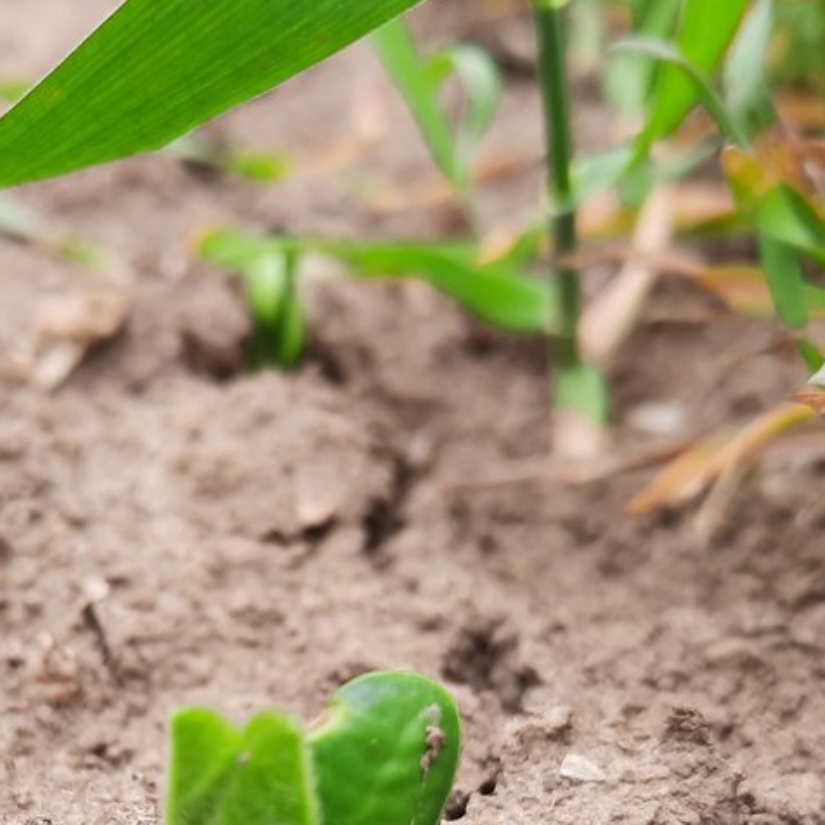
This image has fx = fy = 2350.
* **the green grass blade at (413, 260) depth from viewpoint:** 24.7 cm
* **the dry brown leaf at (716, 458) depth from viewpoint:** 22.4 cm
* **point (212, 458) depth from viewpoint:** 23.3 cm
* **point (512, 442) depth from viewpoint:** 25.3 cm
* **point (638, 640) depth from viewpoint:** 21.8 cm
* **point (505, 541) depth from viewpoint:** 23.5 cm
